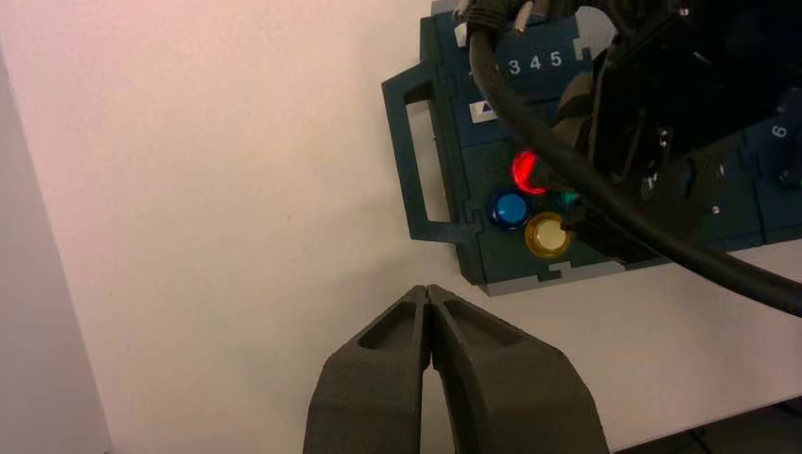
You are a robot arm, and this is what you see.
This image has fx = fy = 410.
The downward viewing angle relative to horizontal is 88 deg.
